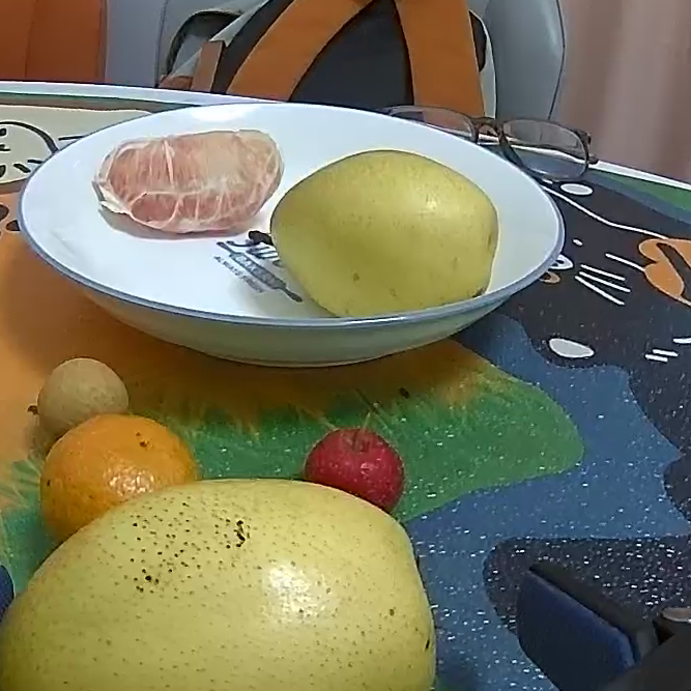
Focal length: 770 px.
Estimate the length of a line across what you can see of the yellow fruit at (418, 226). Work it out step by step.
True span ≈ 7.4 cm
Endpoints: (276, 249), (496, 214)
Apparent span = √((496 − 276)² + (249 − 214)²) = 223 px
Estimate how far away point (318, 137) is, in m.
0.356
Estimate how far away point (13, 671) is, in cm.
11.0
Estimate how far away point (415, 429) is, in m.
0.233
